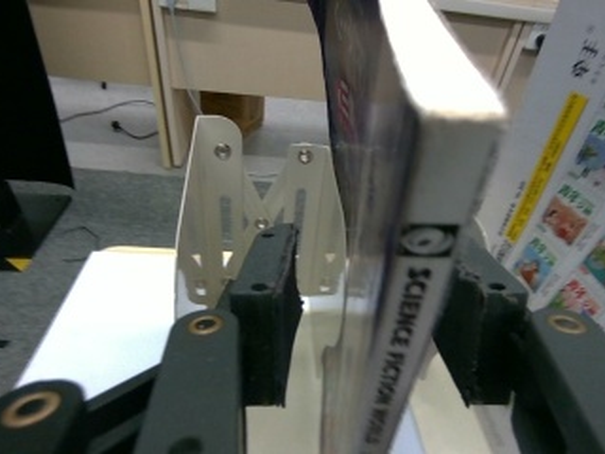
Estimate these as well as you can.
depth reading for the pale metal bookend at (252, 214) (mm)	276
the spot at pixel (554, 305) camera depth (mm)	215
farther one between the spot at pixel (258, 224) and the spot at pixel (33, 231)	spot at pixel (33, 231)
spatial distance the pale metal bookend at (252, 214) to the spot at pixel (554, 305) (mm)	189
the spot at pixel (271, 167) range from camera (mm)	1729
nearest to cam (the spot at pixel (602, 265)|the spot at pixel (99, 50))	spot at pixel (602, 265)
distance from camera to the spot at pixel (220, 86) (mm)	1455
